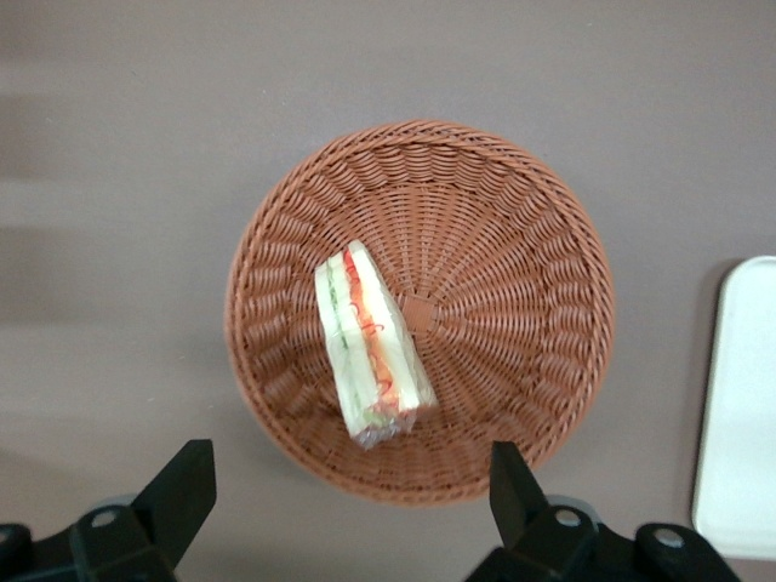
- Along the gripper's axis, how far is the flat cream-beige rectangular plastic tray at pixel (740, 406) ahead of the jaws, in cm? Just the number.
= 23.5
- Along the gripper's axis, how far is the round reddish-brown wicker basket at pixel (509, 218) ahead of the jaws, in cm? Just the number.
= 24.1
- Is the flat cream-beige rectangular plastic tray located on the left relative to the gripper in this image?
= no
- Is the round reddish-brown wicker basket right of the gripper or left of it?
= right
